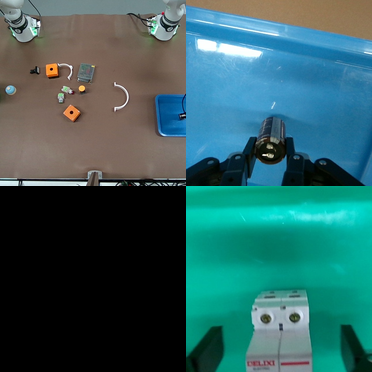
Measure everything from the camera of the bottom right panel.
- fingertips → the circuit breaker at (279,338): 0.032m
